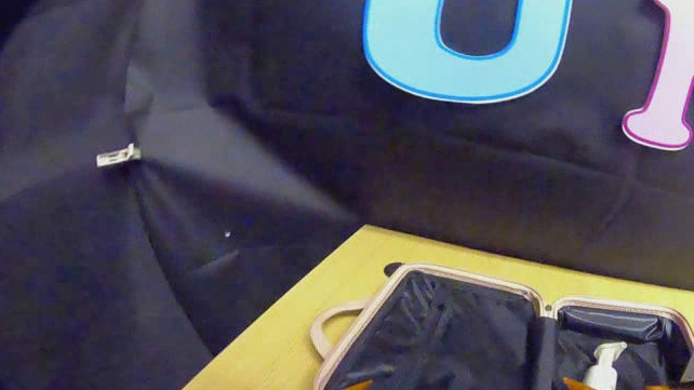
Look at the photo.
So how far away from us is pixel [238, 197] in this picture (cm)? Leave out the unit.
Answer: 72.7
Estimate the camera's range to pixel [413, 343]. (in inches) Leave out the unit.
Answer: 15.8
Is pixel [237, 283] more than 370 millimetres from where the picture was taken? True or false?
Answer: true
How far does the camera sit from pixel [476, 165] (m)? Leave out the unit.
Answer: 0.528
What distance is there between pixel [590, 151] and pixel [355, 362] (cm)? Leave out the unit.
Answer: 46.2
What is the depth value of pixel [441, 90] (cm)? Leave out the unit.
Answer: 46.9
